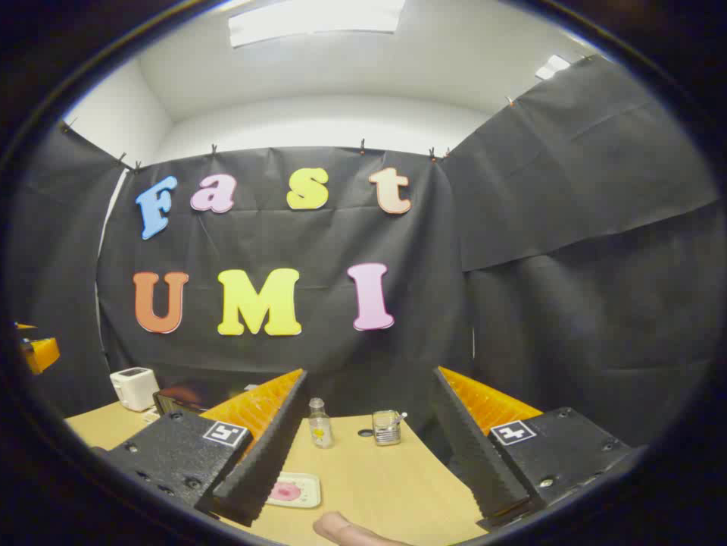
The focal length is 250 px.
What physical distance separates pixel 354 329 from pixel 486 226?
0.75m

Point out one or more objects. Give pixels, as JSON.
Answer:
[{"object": "food", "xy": [287, 493]}]

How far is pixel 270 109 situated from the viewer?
1.28 m

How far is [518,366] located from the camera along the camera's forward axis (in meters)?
0.70

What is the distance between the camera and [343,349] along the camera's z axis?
3.118 ft

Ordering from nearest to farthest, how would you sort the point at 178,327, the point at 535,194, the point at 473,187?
the point at 535,194, the point at 178,327, the point at 473,187

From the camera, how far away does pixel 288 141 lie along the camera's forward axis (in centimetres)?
115.3

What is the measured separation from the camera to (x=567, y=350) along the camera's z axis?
51.1 cm

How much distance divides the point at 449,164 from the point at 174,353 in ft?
5.80

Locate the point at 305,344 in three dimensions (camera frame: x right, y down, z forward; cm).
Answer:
(-23.6, 32.9, 93.4)

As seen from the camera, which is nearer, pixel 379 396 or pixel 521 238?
pixel 521 238

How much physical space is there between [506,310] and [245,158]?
1.46m

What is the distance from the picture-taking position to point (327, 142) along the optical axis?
1.21 m

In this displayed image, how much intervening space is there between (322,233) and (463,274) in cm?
69.5

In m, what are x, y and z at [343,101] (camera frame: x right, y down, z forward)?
(-0.161, -1.510, 1.445)

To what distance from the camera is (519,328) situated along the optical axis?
2.392 ft

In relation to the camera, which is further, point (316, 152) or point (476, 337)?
point (316, 152)

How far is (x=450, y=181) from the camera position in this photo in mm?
1219
